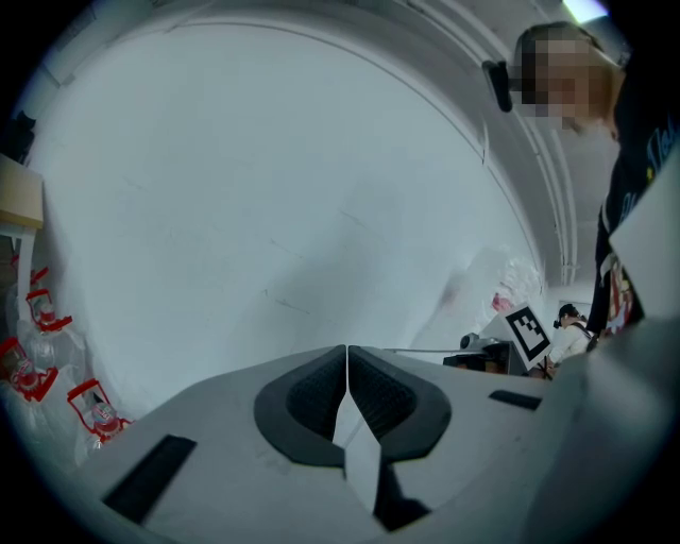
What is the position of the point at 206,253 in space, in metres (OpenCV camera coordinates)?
(-0.346, -0.044, 0.341)

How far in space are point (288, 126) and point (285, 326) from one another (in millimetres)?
611

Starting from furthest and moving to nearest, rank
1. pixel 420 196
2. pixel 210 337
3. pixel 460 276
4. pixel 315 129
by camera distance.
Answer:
pixel 460 276, pixel 420 196, pixel 315 129, pixel 210 337

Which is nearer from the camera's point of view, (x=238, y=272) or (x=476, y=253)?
(x=238, y=272)

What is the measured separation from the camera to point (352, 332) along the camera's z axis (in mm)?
458

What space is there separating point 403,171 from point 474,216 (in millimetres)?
504

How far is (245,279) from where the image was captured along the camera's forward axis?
0.37 meters

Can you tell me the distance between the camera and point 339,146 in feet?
1.47

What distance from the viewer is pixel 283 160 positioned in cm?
39.8

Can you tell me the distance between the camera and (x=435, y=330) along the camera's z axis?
0.52 metres

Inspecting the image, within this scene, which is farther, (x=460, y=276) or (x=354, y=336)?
(x=460, y=276)

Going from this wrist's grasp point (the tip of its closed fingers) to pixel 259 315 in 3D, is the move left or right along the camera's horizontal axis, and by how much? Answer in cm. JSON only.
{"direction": "left", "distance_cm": 21.9}

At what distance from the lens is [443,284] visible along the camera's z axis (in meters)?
0.58

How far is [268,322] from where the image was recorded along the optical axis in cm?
38.7

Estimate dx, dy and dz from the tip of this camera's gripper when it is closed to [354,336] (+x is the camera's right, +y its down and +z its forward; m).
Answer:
(0.031, 0.146, 0.351)

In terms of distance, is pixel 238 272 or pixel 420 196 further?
pixel 420 196

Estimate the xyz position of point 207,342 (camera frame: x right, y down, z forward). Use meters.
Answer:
(-0.357, 0.194, 0.334)

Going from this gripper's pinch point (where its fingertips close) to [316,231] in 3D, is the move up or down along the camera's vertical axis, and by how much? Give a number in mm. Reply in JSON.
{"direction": "up", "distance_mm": 161}

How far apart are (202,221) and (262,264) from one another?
0.21 m

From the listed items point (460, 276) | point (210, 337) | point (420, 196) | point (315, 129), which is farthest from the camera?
point (460, 276)

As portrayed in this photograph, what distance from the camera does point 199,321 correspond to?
330 millimetres

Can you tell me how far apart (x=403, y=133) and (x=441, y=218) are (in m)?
0.41

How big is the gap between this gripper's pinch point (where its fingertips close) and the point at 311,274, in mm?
329

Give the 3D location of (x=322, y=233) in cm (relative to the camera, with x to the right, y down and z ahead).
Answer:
(-5.2, -10.2, 43.3)

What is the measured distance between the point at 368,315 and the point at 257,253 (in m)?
0.36

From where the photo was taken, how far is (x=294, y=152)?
40.7 centimetres

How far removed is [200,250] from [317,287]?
32.8 centimetres
